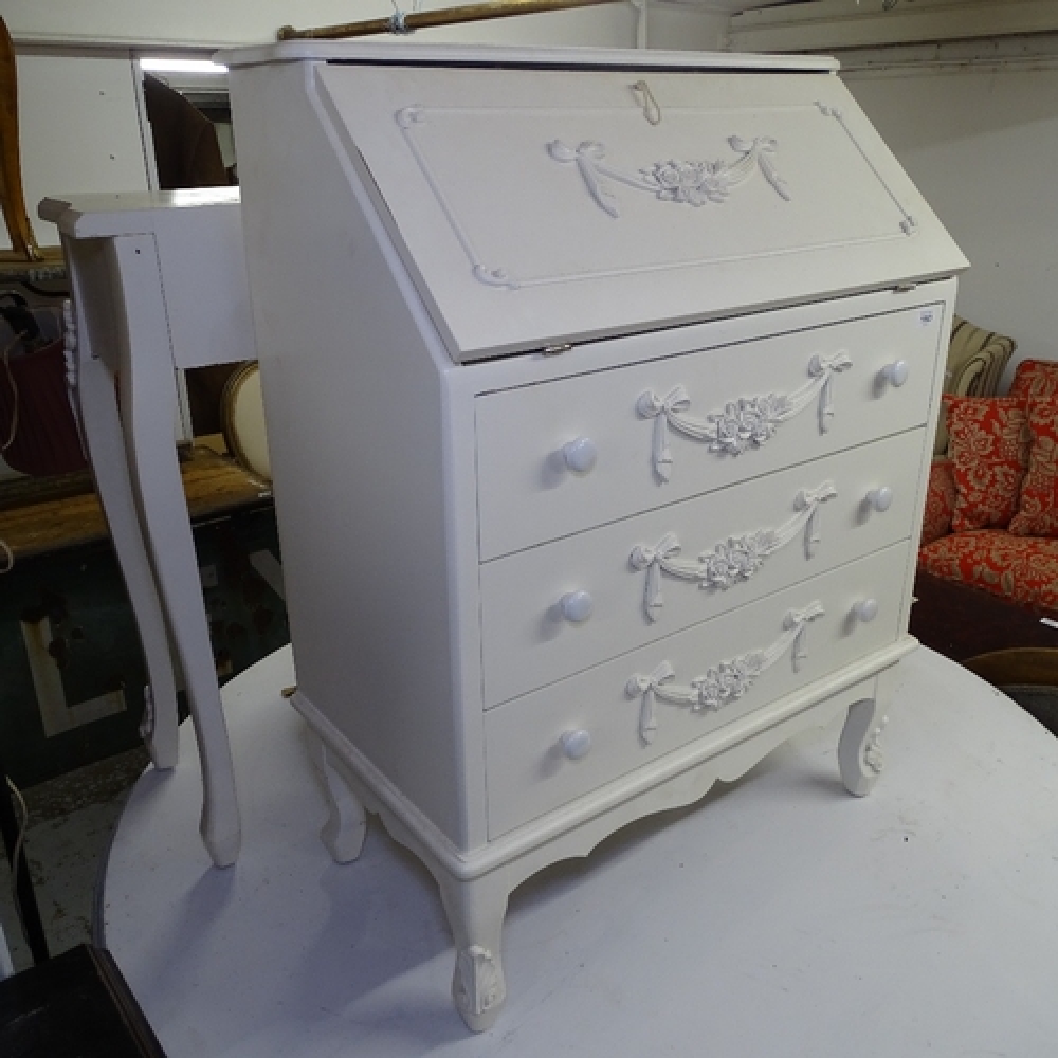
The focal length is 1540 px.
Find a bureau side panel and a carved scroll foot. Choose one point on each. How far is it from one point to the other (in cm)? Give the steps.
Bureau side panel: at (354, 451), depth: about 185.9 cm
Carved scroll foot: at (477, 949), depth: about 191.5 cm
Difference across the image: about 63.3 cm
Depth difference = 191.5 - 185.9 = 5.6 cm
Straight-line distance = sqrt(difference across the image^2 + depth difference^2) = sqrt(63.3^2 + 5.6^2) = 63.5 cm
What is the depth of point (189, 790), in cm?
247.6
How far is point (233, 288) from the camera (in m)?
2.02
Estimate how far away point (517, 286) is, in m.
1.72
